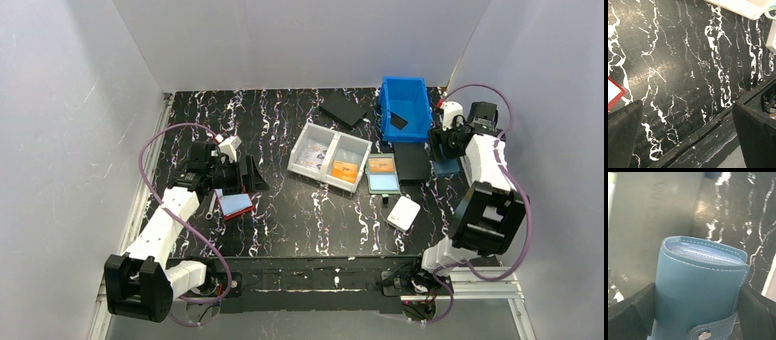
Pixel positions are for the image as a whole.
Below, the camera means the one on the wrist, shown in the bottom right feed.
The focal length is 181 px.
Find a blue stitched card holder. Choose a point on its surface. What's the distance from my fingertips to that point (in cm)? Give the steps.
Where the fingertips would meet: at (697, 286), depth ~ 14.9 cm
Blue stitched card holder: at (700, 298), depth ~ 11.6 cm
Forward = object depth - fingertip depth = 11.6 - 14.9 = -3.3 cm
Right of the fingertips ~ 0.2 cm
Down from the fingertips ~ 0.4 cm
Total distance = sqrt(forward**2 + right**2 + down**2) = sqrt((-3.3)**2 + 0.2**2 + 0.4**2) = 3.3 cm
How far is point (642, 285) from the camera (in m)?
0.268
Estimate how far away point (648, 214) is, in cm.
22.0
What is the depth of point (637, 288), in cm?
26.8
